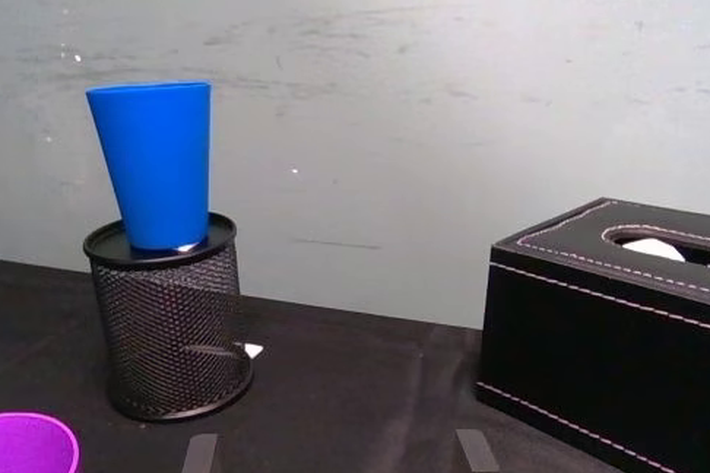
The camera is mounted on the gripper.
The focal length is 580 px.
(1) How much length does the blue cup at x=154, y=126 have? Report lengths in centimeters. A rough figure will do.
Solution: It's 9 cm long.
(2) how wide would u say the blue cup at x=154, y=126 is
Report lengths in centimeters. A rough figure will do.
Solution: 5 cm wide.
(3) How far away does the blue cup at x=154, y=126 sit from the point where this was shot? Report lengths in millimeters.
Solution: 275 mm, roughly.
